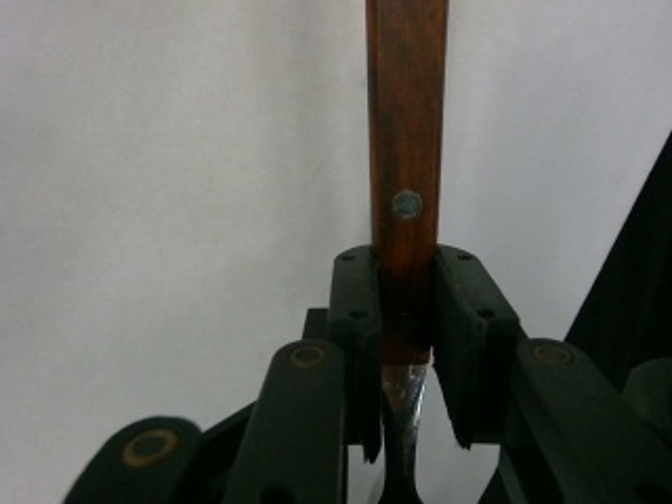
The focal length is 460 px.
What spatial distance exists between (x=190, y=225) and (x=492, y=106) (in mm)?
89

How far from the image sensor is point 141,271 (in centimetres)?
12.4

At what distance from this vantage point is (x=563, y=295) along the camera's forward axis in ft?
0.439

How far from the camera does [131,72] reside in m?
0.118

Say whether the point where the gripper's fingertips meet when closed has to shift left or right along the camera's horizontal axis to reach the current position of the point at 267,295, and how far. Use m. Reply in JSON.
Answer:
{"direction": "left", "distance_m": 0.036}

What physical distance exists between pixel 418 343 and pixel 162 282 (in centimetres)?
7.2

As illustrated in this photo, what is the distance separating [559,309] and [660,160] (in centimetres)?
10.1

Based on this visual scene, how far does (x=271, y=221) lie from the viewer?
125 mm

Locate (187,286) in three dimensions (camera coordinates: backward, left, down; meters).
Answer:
(-0.125, 0.040, 0.009)

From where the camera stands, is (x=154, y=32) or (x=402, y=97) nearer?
(x=402, y=97)

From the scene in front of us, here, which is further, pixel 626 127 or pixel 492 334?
pixel 626 127

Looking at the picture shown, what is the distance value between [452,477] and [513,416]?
0.083 m

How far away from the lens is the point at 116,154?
0.394 ft

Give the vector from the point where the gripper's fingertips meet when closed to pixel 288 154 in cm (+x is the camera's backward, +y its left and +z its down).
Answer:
(-1.1, 2.9, -3.4)

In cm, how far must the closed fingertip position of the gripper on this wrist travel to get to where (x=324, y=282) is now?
2.5

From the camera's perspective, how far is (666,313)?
0.647ft

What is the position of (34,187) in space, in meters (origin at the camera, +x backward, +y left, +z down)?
(-0.120, 0.076, -0.016)

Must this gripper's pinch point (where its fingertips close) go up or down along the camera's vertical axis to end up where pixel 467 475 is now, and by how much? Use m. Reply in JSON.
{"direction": "down", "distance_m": 0.062}

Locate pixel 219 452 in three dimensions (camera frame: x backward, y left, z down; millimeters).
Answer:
(-62, 15, 27)

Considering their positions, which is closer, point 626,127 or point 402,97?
point 402,97

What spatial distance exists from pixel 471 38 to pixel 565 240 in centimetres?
6.4

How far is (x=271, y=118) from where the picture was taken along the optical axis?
12.2 cm

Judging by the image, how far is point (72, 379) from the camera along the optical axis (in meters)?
0.126

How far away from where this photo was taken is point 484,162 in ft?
0.418

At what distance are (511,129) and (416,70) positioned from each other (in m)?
0.065
